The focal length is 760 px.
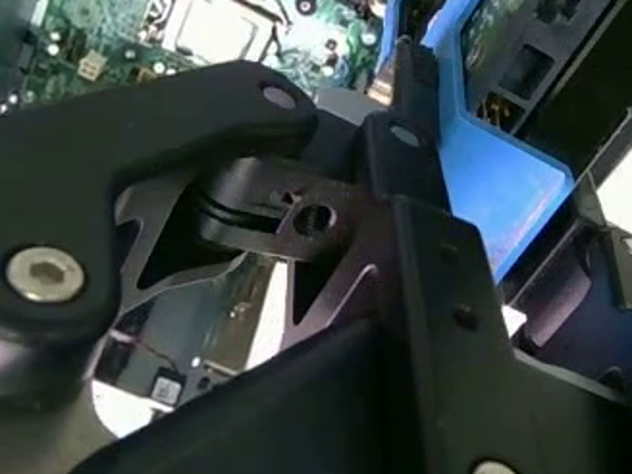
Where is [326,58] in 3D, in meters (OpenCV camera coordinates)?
(0.006, -0.101, 0.429)

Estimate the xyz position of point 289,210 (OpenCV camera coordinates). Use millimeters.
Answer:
(-4, -4, 114)

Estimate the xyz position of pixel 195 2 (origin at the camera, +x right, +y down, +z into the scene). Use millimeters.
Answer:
(-65, -127, 416)

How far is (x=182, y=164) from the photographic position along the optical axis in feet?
0.303

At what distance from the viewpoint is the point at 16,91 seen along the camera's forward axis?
0.471m

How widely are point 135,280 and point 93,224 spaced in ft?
0.078

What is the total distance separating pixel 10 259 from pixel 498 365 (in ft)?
0.152

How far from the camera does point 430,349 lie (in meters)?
0.075

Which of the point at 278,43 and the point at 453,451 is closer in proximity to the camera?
the point at 453,451

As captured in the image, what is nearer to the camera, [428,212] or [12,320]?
[12,320]

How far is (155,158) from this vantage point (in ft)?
0.292

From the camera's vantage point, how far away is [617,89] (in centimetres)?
12.8

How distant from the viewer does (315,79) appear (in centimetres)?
43.7

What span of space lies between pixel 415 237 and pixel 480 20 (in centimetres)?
7.6

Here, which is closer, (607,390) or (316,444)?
(316,444)

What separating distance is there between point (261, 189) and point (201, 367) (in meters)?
0.315

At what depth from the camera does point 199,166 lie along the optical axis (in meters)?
0.095

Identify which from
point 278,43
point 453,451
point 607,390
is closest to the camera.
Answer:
point 453,451

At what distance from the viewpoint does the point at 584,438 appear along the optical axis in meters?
0.082

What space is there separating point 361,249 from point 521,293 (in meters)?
0.046

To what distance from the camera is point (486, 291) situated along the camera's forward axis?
0.086 metres

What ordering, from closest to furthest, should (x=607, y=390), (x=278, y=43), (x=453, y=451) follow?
(x=453, y=451) < (x=607, y=390) < (x=278, y=43)
